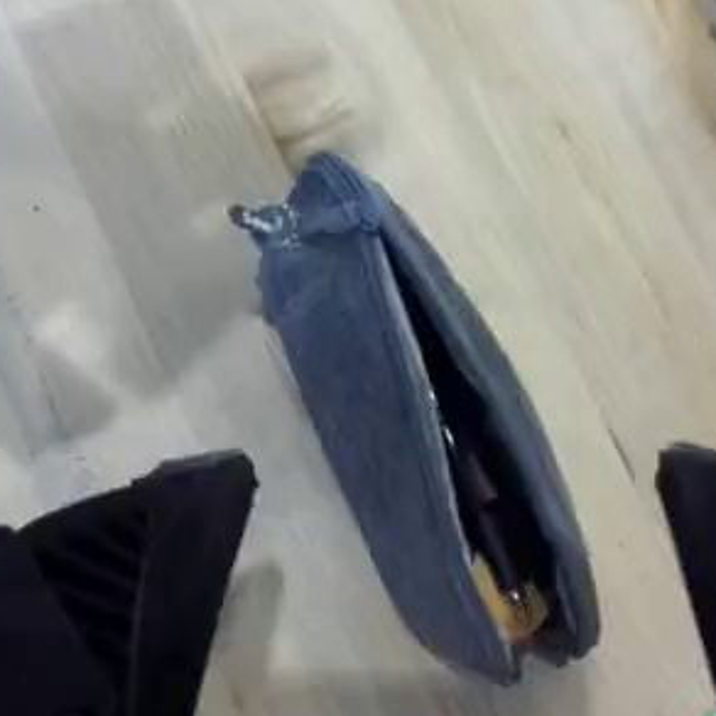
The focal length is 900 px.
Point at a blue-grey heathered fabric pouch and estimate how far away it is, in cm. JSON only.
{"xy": [415, 396], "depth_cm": 33.7}
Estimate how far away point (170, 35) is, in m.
0.439
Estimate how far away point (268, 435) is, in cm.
40.8
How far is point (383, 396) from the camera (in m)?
0.350
